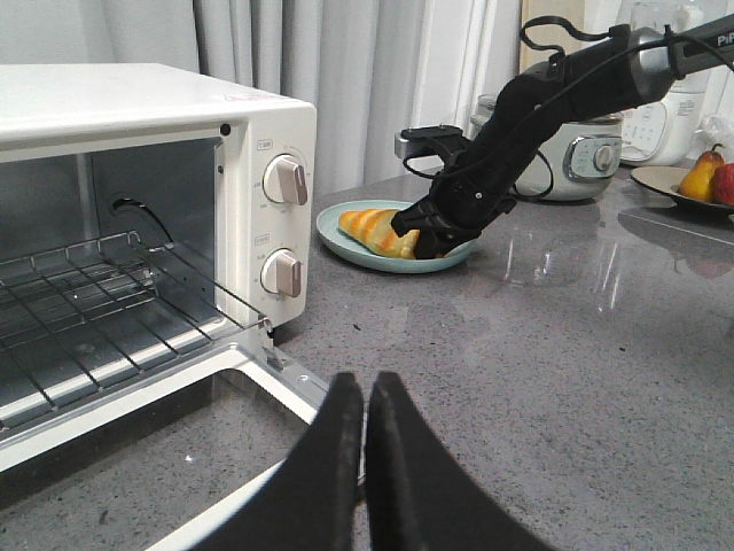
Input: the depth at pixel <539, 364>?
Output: 47.3 cm
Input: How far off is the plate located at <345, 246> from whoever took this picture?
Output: 66.5 cm
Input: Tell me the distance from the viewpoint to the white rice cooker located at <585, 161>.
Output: 85.0 cm
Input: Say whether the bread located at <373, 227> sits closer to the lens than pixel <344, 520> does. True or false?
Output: false
